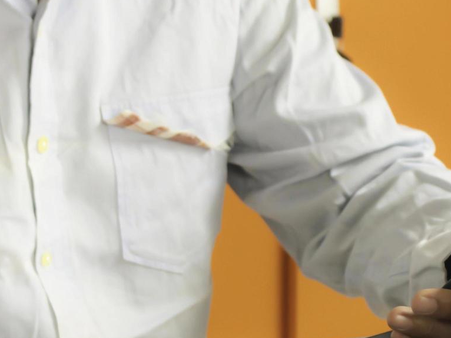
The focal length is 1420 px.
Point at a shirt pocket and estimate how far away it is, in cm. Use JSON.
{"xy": [169, 176], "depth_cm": 127.2}
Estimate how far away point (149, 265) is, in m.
1.254
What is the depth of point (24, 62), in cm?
113.7
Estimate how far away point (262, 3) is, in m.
1.331
